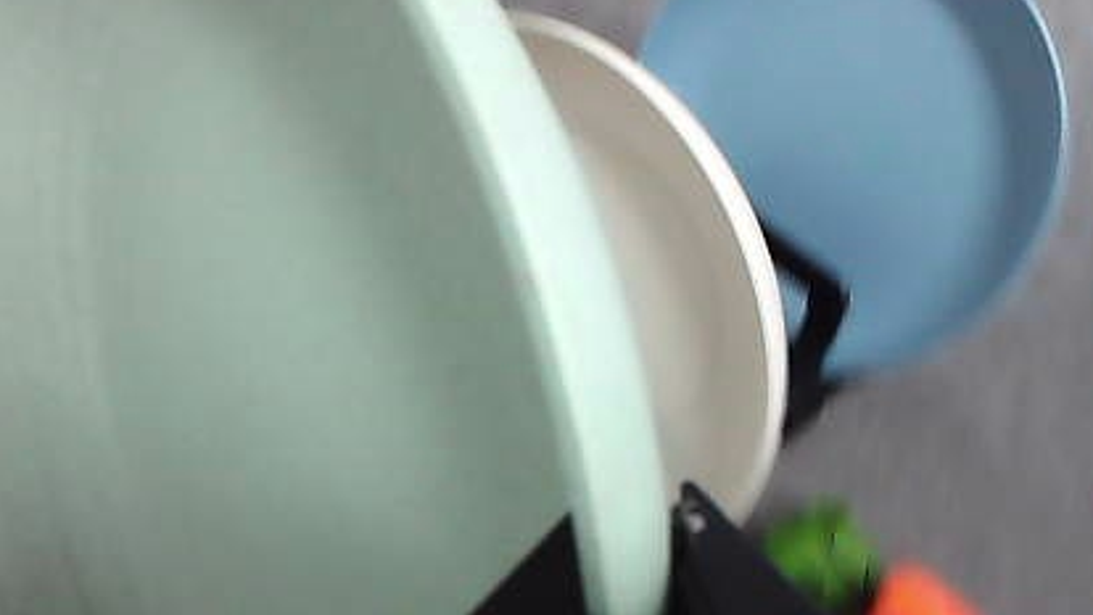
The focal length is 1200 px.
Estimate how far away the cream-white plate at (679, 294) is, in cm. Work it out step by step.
Real span ≈ 14.5 cm
Opposite edges: (612, 47), (760, 501)
Apparent span = √((760 - 612)² + (501 - 47)²) = 478 px
Depth = focal length × real span / apparent span = 1200 × 14.5 / 478 = 36.4 cm
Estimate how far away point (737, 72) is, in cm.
51.9
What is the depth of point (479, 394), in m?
0.166
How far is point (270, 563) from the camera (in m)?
0.209
